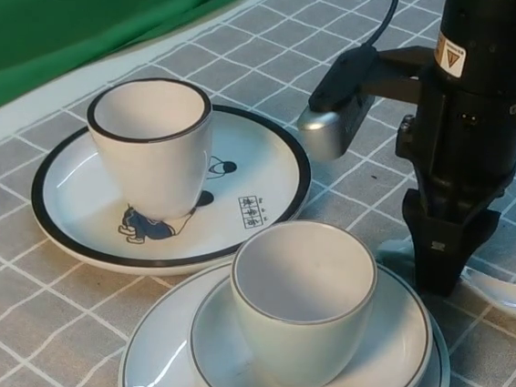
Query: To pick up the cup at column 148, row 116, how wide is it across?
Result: ~2.7 inches
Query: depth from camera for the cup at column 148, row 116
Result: ~21.5 inches
